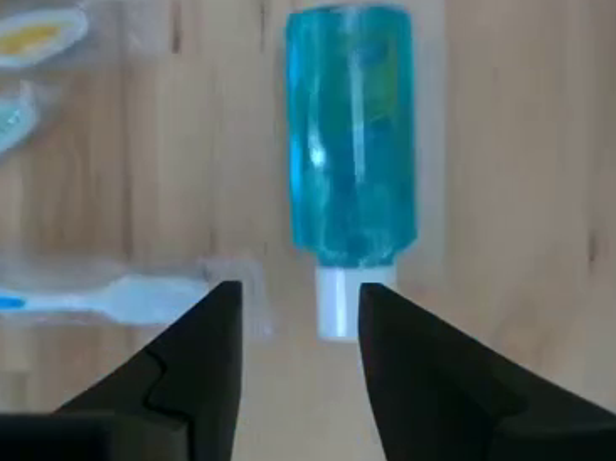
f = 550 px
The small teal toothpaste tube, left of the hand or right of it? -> right
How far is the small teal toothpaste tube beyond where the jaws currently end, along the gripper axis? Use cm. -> roughly 4.6 cm
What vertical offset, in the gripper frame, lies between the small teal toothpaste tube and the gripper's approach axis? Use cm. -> 2.4 cm up
